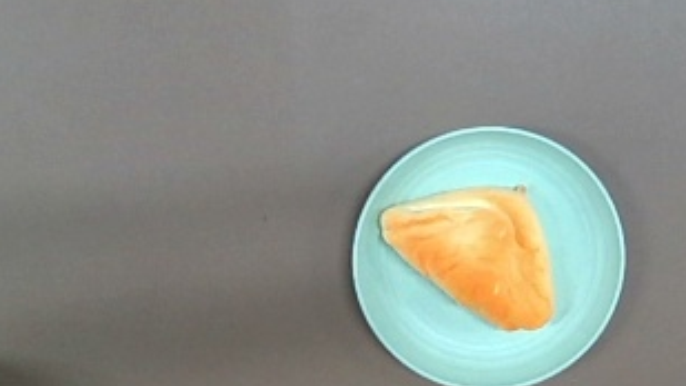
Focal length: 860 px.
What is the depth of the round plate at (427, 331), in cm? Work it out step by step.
Physical span ≈ 20.0 cm
Opposite edges: (354, 259), (624, 259)
Span in the image = 624 − 354 = 270 px
Depth = focal length × physical span ÷ span in the image = 860 × 20.0 ÷ 270 = 63.7 cm
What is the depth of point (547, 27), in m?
0.628
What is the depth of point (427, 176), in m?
0.630
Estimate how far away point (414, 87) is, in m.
0.632
